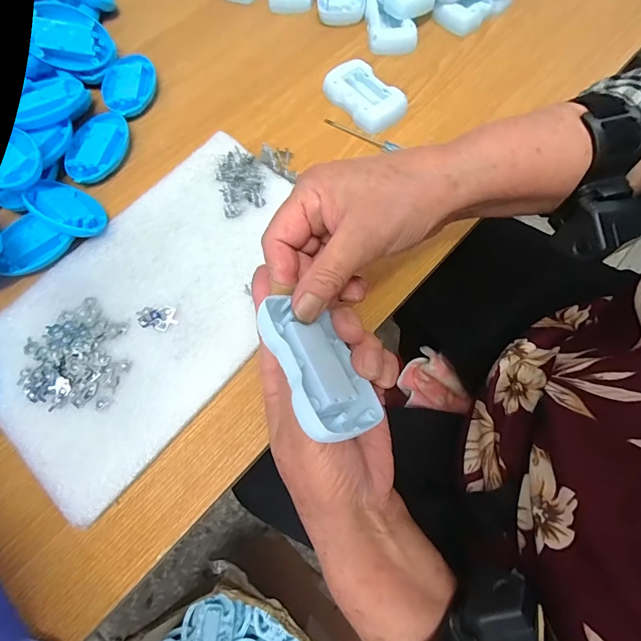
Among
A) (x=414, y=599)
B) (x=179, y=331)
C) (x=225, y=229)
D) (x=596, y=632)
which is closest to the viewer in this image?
(x=596, y=632)

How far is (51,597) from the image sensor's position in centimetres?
24.8

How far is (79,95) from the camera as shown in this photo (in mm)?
363

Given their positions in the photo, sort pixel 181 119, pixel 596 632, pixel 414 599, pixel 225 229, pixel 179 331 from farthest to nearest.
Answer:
pixel 181 119, pixel 225 229, pixel 179 331, pixel 414 599, pixel 596 632

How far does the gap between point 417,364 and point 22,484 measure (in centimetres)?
43.6

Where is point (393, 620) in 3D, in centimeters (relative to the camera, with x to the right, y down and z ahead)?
(4.1, 16.6, 20.8)

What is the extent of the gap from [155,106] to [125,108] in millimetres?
34

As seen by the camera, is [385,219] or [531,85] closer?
[385,219]

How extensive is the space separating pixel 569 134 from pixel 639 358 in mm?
132

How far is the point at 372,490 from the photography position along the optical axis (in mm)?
220

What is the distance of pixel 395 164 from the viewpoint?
206mm

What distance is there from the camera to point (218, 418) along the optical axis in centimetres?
28.1

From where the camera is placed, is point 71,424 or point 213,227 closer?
point 71,424

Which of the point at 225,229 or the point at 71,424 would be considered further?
the point at 225,229

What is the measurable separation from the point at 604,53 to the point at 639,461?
0.461m

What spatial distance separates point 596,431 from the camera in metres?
0.230

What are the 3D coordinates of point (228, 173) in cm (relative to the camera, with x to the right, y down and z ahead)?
(-8.5, -13.6, 34.7)

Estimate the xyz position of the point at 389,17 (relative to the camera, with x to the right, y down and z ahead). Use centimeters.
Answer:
(7.9, -34.5, 42.5)

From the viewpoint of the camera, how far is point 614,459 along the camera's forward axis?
212mm

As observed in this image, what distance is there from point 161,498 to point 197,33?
1.695 feet

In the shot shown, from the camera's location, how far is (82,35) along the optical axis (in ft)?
1.269

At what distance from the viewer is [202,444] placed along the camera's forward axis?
275mm

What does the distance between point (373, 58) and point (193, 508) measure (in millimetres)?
481
